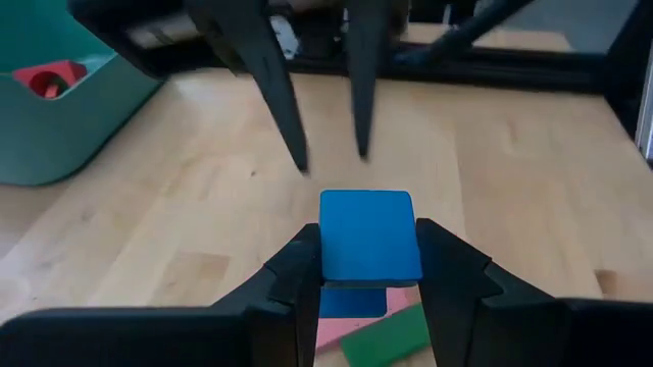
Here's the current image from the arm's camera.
<question>At what distance from the camera does the surface at column 66, row 64 appear? Say it as you would aloud.</question>
<answer>fourteen inches</answer>
<question>For the surface at column 193, row 176 and the surface at column 270, row 296, which is farther from the camera?</question>
<answer>the surface at column 193, row 176</answer>
<question>I'd like the distance from the camera to the surface at column 614, row 108. Say it as you would aloud.</question>
<answer>fifteen inches</answer>
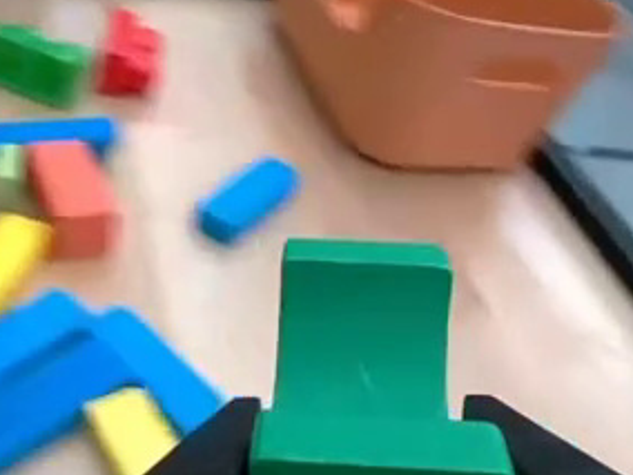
<question>At what distance from the camera does the surface at column 299, row 199 appear? Say it as you would aloud.</question>
<answer>eighteen inches</answer>
<question>For the surface at column 5, row 235 and the surface at column 560, row 195, which is farther from the camera?</question>
<answer>the surface at column 560, row 195</answer>
<question>I'd like the distance from the camera to the surface at column 61, row 304. Say it as you would aloud.</question>
<answer>thirteen inches</answer>
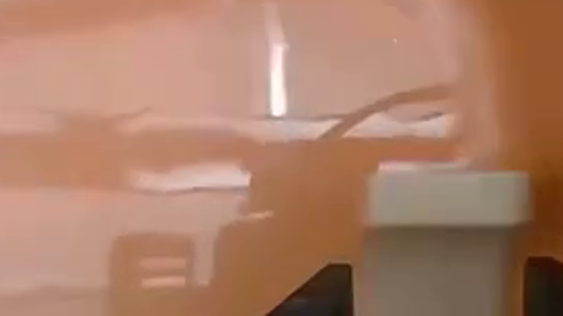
<question>At what distance from the camera does the surface at column 245, row 93 appear? Say it as you would aloud.</question>
<answer>five inches</answer>
<question>I'd like the distance from the camera to the surface at column 54, row 191. Say it as you would aloud.</question>
<answer>six inches</answer>
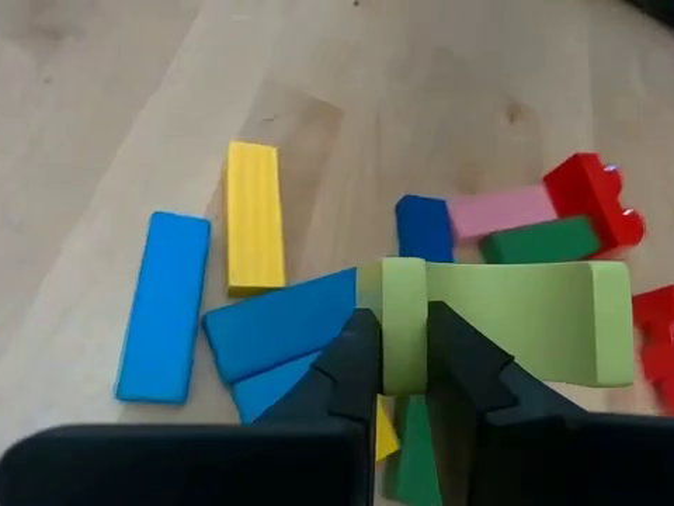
<question>At what distance from the camera does the surface at column 458, row 142 appear? Say it as you would aloud.</question>
<answer>eleven inches</answer>
<question>I'd like the distance from the camera to the surface at column 38, row 59. Say it as you would aloud.</question>
<answer>eight inches</answer>
